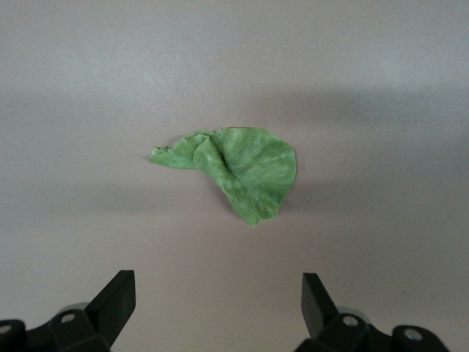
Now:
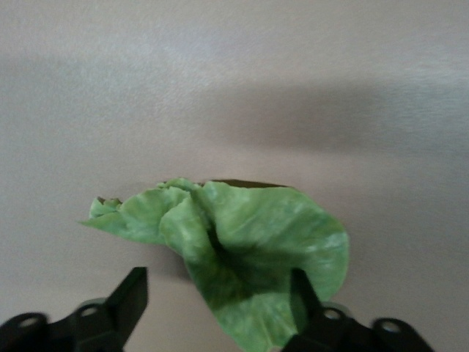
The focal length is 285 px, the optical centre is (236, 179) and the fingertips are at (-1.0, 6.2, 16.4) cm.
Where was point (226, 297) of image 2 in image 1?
[233, 189]
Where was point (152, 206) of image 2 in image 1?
[189, 145]
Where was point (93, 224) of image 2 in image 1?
[155, 160]
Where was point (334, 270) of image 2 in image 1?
[289, 170]
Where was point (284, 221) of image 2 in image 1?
[260, 147]
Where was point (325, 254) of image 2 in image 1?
[283, 161]
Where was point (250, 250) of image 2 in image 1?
[243, 163]
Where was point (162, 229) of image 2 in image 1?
[194, 158]
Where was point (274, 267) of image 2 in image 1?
[257, 171]
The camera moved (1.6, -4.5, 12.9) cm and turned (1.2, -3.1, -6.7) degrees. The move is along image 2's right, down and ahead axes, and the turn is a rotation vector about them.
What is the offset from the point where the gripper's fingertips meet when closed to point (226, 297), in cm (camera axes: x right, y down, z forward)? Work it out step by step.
Match in image 1: (233, 189)
Lens distortion: small
Corrected for the turn = (233, 189) rotated by (-1.2, 3.1, 6.7) degrees = (247, 195)
Parallax in y = 195 - 297 = -102 px
Pixels from centre = 195 - 179 = 16 px
Depth = (focal length * move down - pixels from centre * move ahead) / parallax = (285 * (-4.5) - 16 * 12.9) / (-102) = (-1282.5 - 206.4) / (-102) = -1488.9 / (-102) = 14.6 cm
Right of the camera = (x - centre x) * depth / focal length = (226 - 236) * 14.6 / 285 = -0.5 cm
Down from the camera = (y - centre y) * depth / focal length = (297 - 179) * 14.6 / 285 = 6.0 cm
Offset = (right, down, depth) - fingertips = (-0.5, 6.0, 14.6) - (-1.0, 6.2, 16.4) = (0.5, -0.2, -1.8) cm
Between the fingers? yes
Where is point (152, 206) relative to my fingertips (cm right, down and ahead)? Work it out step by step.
Match in image 1: (189, 145)
Lens distortion: small
Corrected for the turn = (189, 145) rotated by (-1.2, 3.1, 6.7) degrees = (209, 147)
Parallax in y = 147 - 206 = -59 px
Pixels from centre = 147 - 179 = -32 px
Depth = (focal length * move down - pixels from centre * move ahead) / parallax = (285 * (-4.5) - (-32) * 12.9) / (-59) = (-1282.5 - (-412.8)) / (-59) = -869.7 / (-59) = 14.7 cm
Right of the camera = (x - centre x) * depth / focal length = (152 - 236) * 14.7 / 285 = -4.3 cm
Down from the camera = (y - centre y) * depth / focal length = (206 - 179) * 14.7 / 285 = 1.4 cm
Offset = (right, down, depth) - fingertips = (-4.3, 1.4, 14.7) - (-1.0, 6.2, 16.4) = (-3.3, -4.8, -1.7) cm
Between the fingers? no
